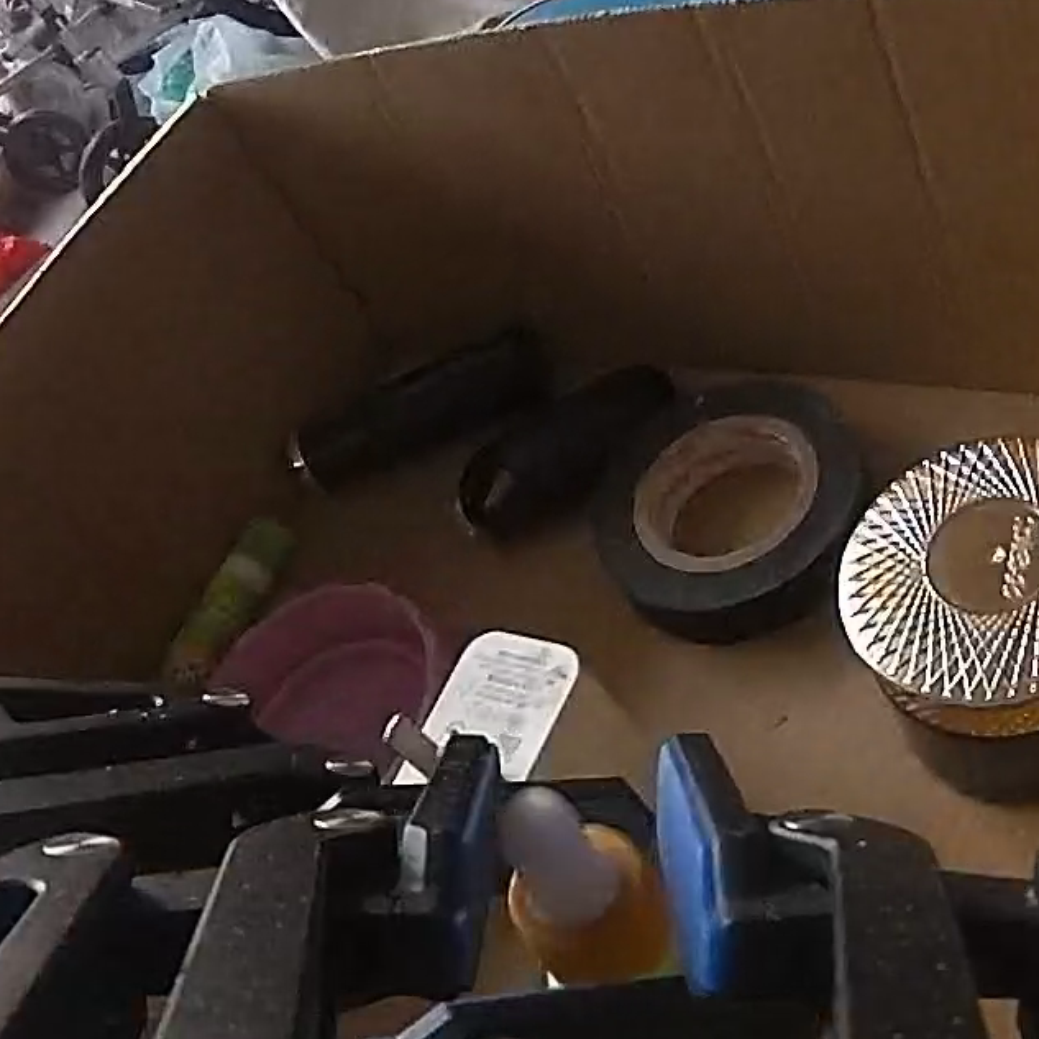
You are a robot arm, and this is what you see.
Which way should the wrist camera pan, right or left, to bring the gold-lidded jar to the middle of the image?
=> right
Scanning the image column by column from left to right, which do you reach first, the dropper bottle at [583, 898] or the black tape roll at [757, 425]?
=> the dropper bottle
Were the gold-lidded jar exchanged with an item placed at the very middle of the picture, in which direction, left or right, would the gold-lidded jar be carried?
=> left
Suppose a gust pushed the dropper bottle at [583, 898] leftward in the camera's view. Would that bring it nearer to the black tape roll side to side?
=> no
In the OpenGL convention, where the camera looks down the negative z axis, which object has a z value nearer to zero, the black tape roll or the dropper bottle at [583, 898]?
=> the dropper bottle
In a depth map coloured red for near and blue for far, would the dropper bottle at [583, 898] be bluer than the black tape roll?
=> no
